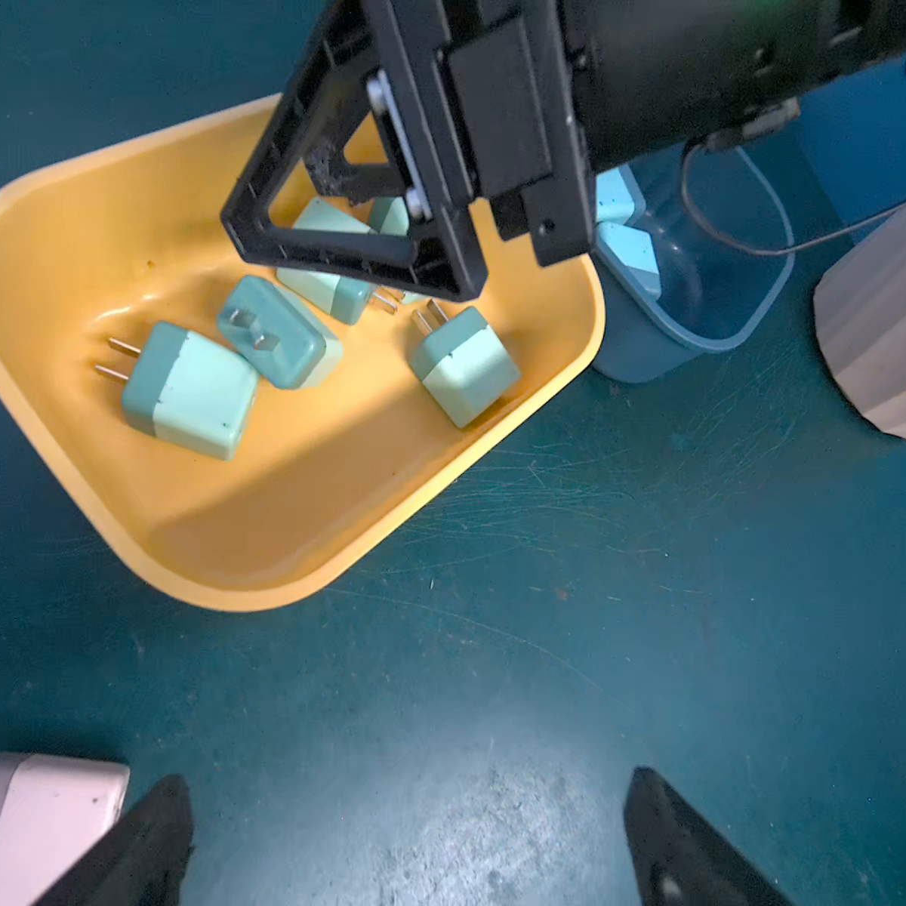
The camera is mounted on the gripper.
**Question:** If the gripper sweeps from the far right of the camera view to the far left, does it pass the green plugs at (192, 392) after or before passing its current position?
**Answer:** After

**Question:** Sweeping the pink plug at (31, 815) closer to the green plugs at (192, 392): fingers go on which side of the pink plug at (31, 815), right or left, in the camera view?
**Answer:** Left

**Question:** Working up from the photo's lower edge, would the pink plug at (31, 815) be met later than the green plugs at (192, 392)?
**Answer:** No

